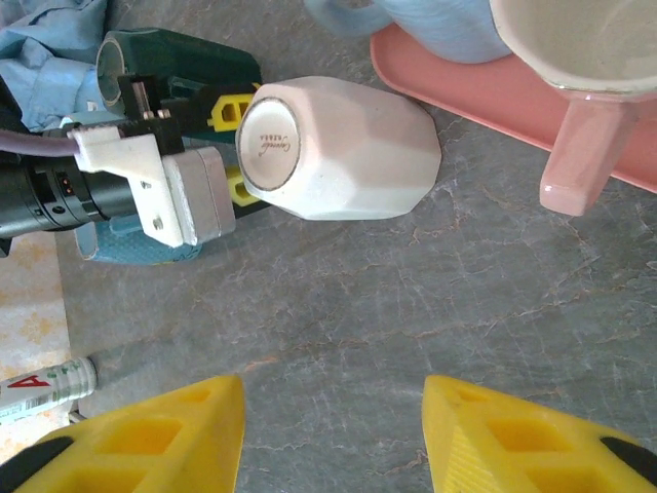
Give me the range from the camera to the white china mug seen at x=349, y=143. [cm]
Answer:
~20.0 cm
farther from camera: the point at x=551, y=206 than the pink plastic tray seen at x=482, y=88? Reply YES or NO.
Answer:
NO
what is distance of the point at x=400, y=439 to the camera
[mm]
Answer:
~302 mm
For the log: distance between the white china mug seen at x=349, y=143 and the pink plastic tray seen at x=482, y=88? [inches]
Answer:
~3.7 in
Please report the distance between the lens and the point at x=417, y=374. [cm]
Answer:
~28.7 cm
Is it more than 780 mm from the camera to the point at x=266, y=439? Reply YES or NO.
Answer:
NO
